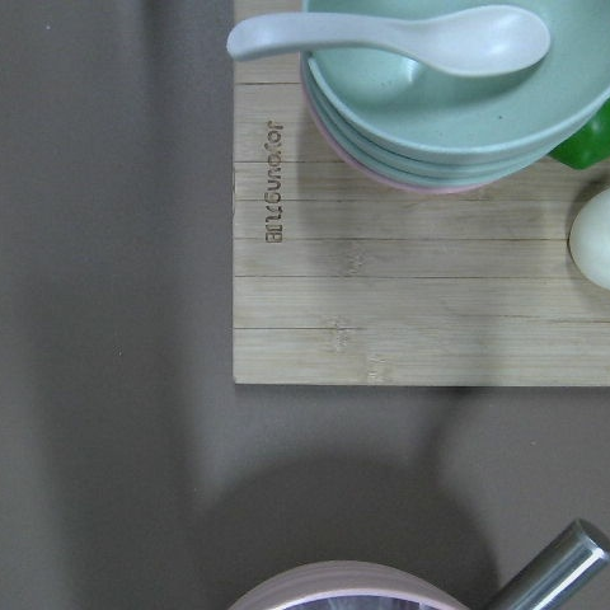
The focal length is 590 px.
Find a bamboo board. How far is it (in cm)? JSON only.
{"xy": [400, 306], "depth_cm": 34.7}
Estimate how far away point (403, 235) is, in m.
0.34
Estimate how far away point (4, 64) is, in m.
0.36
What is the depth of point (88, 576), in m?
0.37
